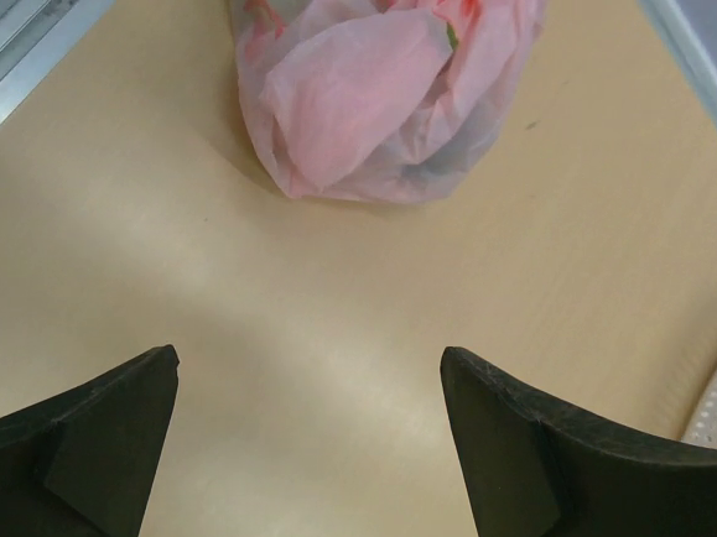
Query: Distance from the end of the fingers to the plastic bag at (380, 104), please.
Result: approx. 0.123 m
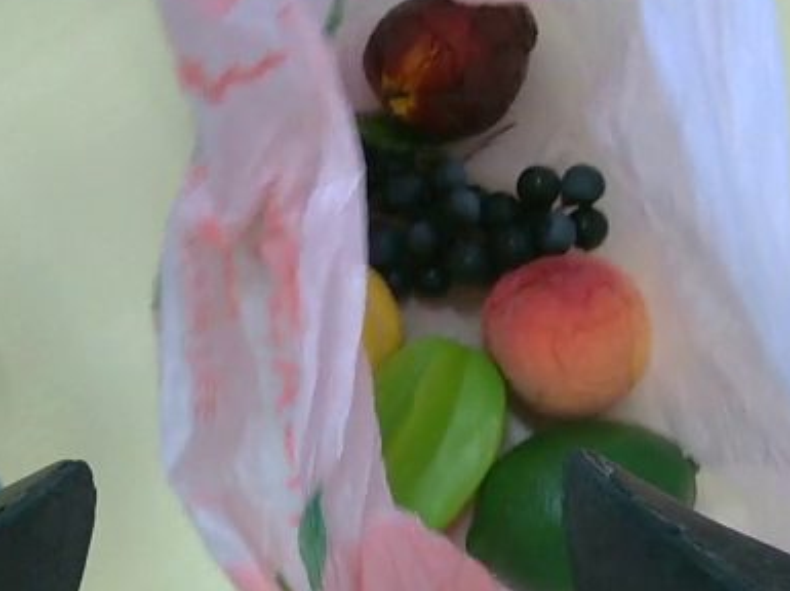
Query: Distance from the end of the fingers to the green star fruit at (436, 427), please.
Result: approx. 0.177 m
